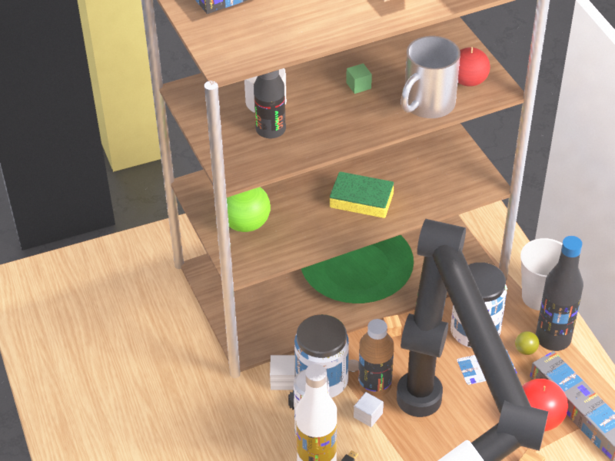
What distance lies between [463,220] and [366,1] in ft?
2.190

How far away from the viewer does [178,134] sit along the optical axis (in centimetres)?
366.0

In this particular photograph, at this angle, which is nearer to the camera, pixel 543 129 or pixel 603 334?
pixel 603 334

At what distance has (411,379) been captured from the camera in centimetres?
204.3

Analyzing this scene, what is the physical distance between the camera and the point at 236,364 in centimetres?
211.5

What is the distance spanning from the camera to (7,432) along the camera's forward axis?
117.39 inches

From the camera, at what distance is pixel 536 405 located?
6.604ft

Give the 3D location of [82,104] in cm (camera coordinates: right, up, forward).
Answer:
(-53.1, 29.7, 310.6)

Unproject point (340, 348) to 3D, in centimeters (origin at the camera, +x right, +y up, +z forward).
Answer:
(5.0, -18.2, 203.1)

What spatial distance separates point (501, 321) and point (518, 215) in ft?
4.294

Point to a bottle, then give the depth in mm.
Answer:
(270, 105), 1879 mm

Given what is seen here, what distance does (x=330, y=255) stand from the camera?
203.9 centimetres

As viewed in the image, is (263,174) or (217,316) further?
(217,316)

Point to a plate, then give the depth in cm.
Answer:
(364,272), 227.9 cm

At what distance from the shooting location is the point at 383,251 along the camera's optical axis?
7.581ft

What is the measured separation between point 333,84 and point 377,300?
1.336 feet

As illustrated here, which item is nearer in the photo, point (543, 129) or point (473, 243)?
point (473, 243)

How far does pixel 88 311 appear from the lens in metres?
2.240

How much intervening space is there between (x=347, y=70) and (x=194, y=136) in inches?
10.07
